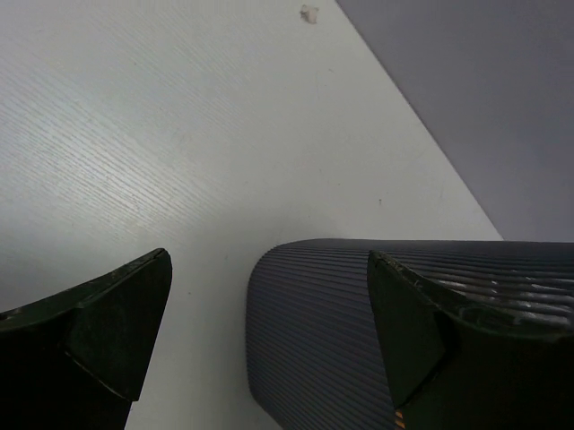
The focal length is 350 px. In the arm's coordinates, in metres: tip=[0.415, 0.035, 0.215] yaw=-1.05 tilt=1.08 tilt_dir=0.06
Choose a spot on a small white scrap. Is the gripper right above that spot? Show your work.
Small white scrap: at (309, 15)
Where the gripper would land: (128, 241)
Error right in the image ~ 0.201 m
Error up in the image ~ 0.270 m
Image right, in the arm's axes = (cos(yaw), sin(yaw)) = (cos(-1.05), sin(-1.05)) = (0.498, -0.867)
Image up, in the arm's axes = (-sin(yaw), cos(yaw)) = (0.867, 0.498)
Move = error right * image right + error up * image up = 0.201 * (0.498, -0.867) + 0.270 * (0.867, 0.498) = (0.334, -0.040) m
Target = tip + move = (0.415, 0.035) + (0.334, -0.040) = (0.749, -0.005) m
Length of the move = sqrt(0.334**2 + (-0.040)**2) = 0.336 m
Lined up (within 0.02 m)? 0.336 >= 0.02, so no
